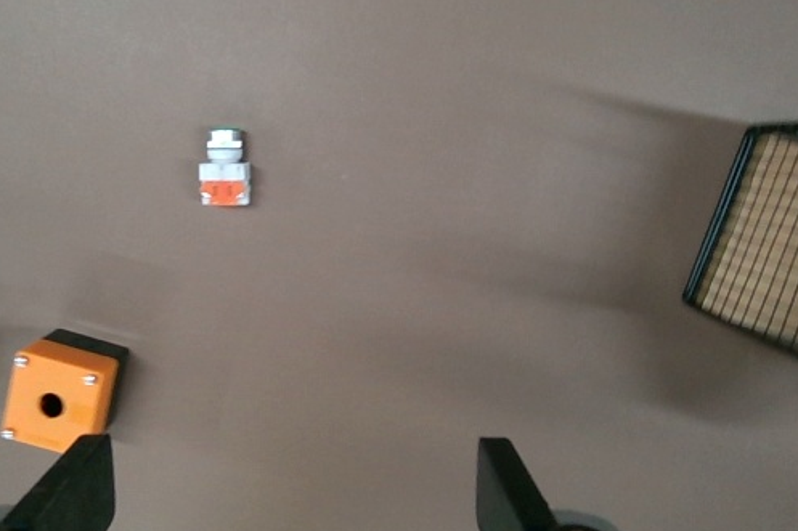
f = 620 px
How far away from the viewer does the orange box at [63, 384] sit? Measure in millimetres. Leave out the unit.
Answer: 500
Would the gripper have to move left or right to meet the orange box at [63, 384]?
Answer: left
